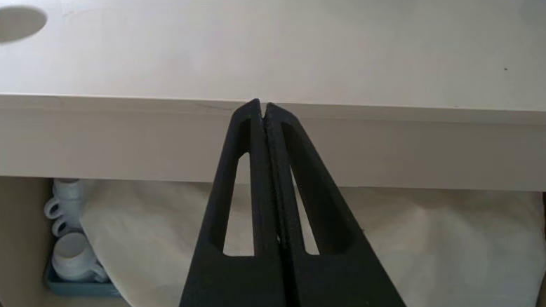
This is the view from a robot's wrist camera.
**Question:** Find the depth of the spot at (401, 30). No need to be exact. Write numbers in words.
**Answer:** forty-five centimetres

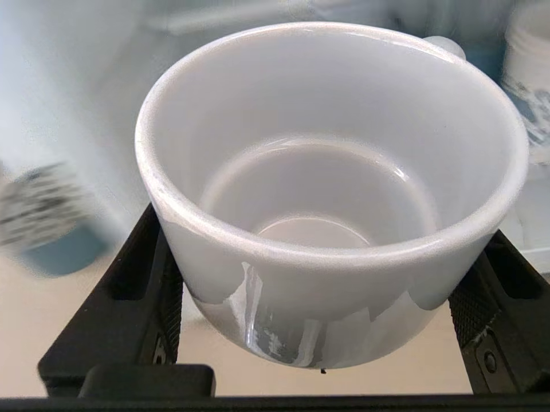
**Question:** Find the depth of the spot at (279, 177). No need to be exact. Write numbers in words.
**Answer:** thirteen centimetres

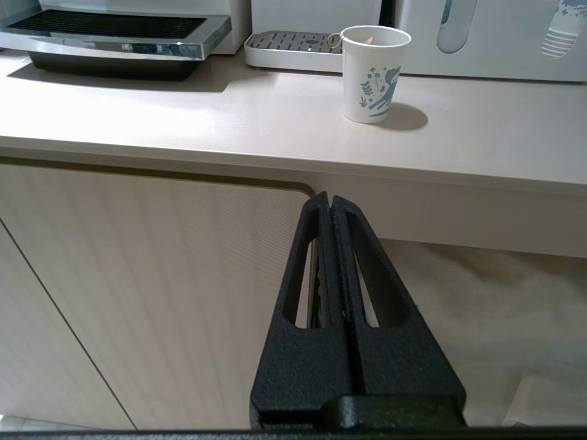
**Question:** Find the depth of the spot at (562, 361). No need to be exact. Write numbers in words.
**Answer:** sixty-nine centimetres

